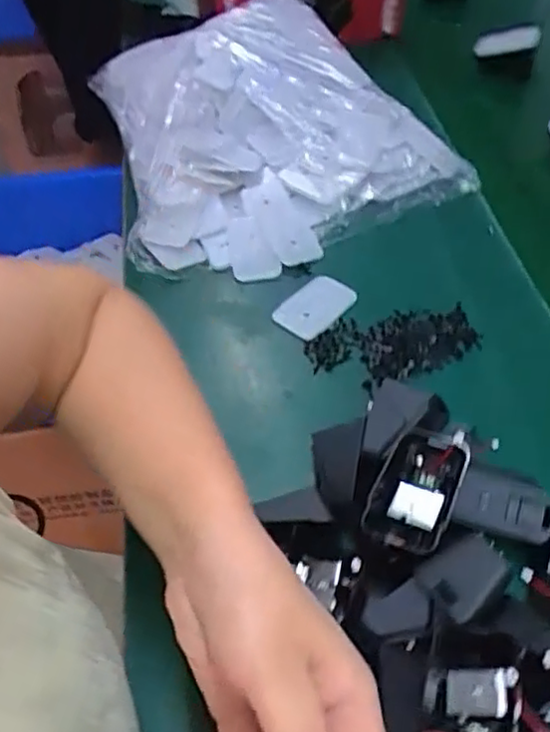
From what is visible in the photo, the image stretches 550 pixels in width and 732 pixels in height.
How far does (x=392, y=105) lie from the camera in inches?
27.33

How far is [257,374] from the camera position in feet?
1.747

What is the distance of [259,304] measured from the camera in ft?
1.910

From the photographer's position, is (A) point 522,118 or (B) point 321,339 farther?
(A) point 522,118

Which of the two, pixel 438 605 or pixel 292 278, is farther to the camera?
pixel 292 278

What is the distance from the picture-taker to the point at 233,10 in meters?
0.795

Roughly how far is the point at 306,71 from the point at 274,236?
19.4 centimetres

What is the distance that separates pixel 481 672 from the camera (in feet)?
1.104

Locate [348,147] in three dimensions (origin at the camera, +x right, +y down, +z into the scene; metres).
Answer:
(0.069, -0.206, 0.642)

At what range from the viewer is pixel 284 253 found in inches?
24.35

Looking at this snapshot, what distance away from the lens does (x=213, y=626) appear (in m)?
0.233

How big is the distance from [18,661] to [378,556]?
0.733 ft

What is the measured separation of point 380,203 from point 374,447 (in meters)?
0.302

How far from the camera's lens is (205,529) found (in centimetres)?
25.3

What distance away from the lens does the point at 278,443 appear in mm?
483

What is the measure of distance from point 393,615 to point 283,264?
34.1 centimetres

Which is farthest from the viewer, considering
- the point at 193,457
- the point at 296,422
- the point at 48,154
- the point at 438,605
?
the point at 48,154

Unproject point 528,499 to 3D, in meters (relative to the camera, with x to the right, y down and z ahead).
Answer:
(0.149, 0.079, 0.397)

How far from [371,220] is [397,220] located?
25 mm

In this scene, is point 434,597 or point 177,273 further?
point 177,273

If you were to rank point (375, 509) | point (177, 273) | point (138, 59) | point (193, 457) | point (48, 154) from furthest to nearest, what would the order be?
point (48, 154)
point (138, 59)
point (177, 273)
point (375, 509)
point (193, 457)

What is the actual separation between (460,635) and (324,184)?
43.4 centimetres

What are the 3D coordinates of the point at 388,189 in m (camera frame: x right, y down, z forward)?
(0.109, -0.170, 0.657)
